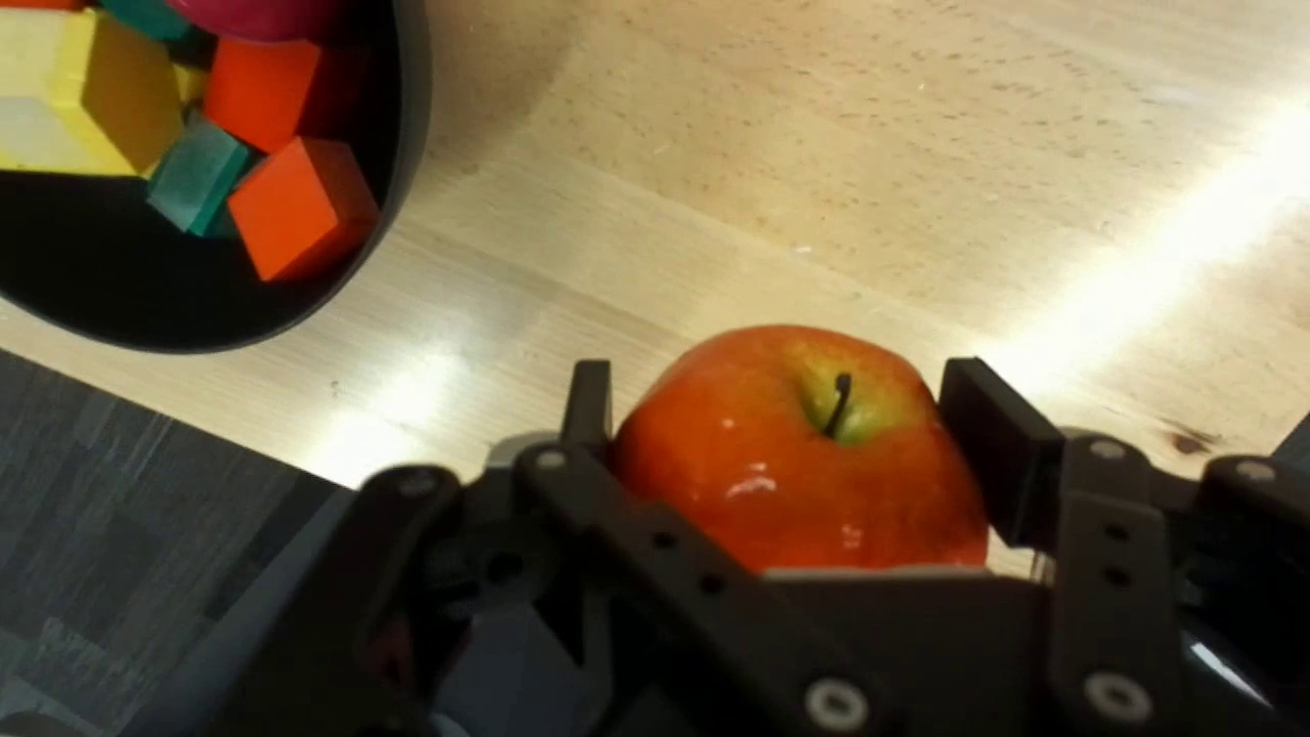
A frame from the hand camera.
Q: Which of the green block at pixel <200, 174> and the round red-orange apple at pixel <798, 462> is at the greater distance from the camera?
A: the green block
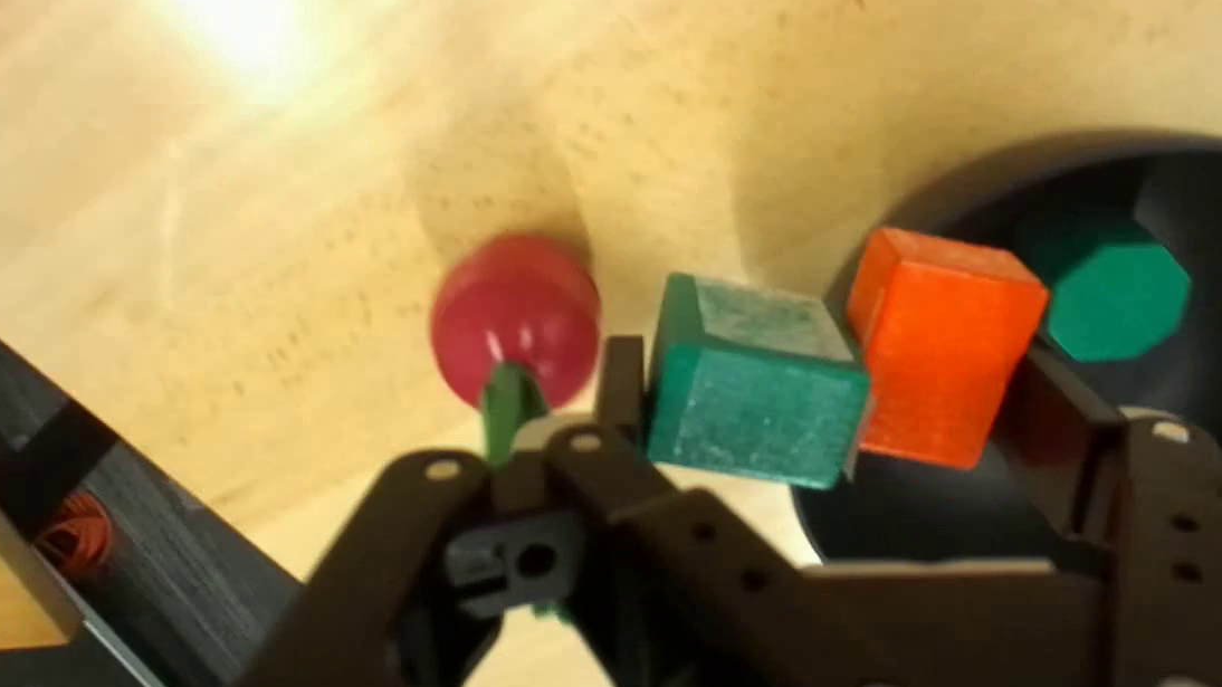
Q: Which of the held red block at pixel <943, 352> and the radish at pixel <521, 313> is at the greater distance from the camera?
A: the radish
